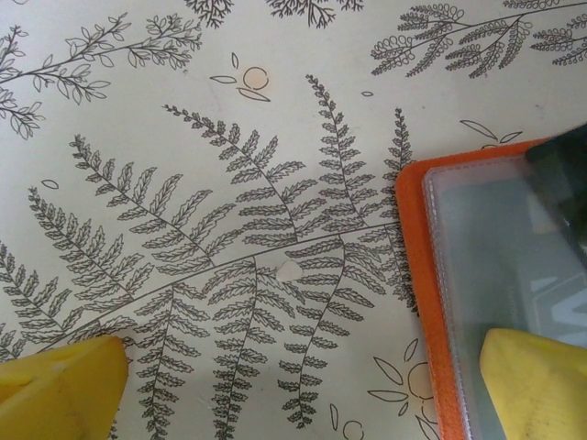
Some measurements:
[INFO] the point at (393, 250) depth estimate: 10.2 cm
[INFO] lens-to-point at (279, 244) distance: 10.3 cm
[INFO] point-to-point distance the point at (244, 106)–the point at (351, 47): 3.7 cm
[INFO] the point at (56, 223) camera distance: 10.3 cm
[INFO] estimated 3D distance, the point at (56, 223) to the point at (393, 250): 9.8 cm
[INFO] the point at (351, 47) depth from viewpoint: 10.8 cm
